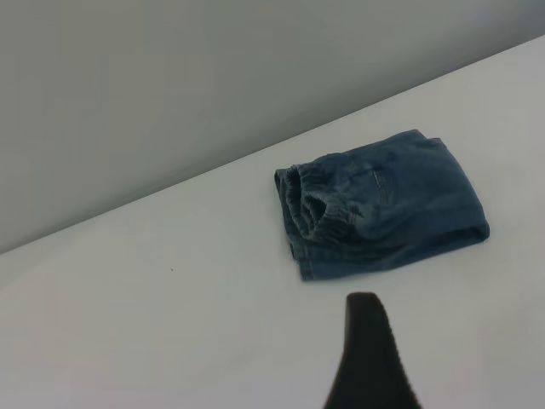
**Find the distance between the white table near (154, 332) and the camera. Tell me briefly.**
Approximately 62.7 centimeters.

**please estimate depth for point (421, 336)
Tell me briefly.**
The depth is 53.1 centimeters.

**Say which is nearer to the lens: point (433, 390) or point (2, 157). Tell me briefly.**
Point (433, 390) is the nearer one.

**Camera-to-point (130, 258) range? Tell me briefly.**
71.3 centimeters.

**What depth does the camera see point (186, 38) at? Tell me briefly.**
Its depth is about 64.9 centimeters.

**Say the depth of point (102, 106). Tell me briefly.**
Point (102, 106) sits about 67.6 centimeters away.

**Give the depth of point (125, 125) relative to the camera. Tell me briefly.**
Somewhere near 70.9 centimeters.

